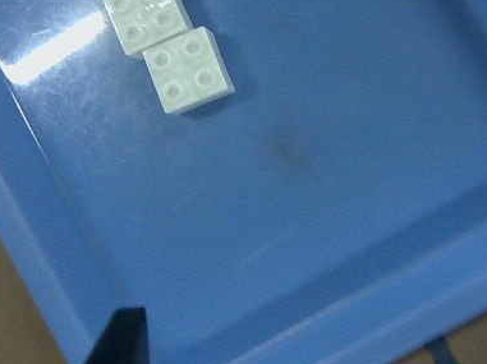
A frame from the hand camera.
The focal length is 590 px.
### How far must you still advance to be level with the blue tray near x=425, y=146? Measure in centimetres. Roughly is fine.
12cm

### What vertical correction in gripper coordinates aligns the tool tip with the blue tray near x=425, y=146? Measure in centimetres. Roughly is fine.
3cm up

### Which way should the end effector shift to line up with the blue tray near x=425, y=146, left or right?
right

